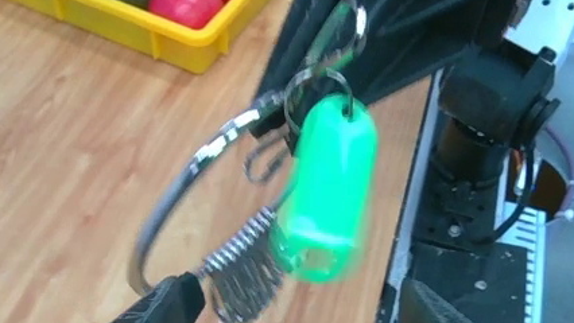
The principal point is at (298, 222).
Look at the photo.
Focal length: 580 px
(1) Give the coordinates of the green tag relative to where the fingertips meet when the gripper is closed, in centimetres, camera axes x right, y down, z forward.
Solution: 0.6, -1.5, -1.6
